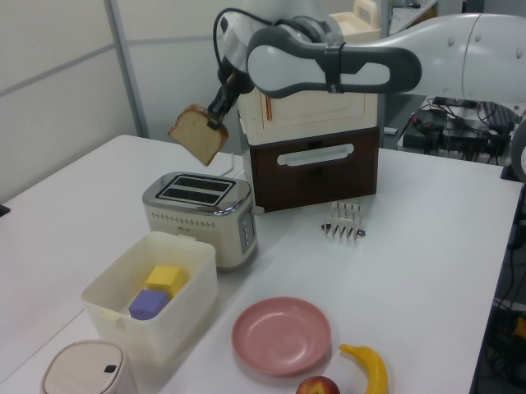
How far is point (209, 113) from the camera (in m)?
0.957
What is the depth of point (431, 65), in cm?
64.2
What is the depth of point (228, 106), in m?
0.960
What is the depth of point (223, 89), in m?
0.915
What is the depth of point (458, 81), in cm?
64.3
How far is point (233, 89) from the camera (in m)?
0.908
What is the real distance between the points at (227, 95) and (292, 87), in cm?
22.5
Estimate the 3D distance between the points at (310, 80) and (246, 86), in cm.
22.3
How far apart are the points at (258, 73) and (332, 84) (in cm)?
11.1
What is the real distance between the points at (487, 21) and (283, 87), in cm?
27.8
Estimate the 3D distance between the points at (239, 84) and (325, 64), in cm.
25.1
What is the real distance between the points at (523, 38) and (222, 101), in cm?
50.8
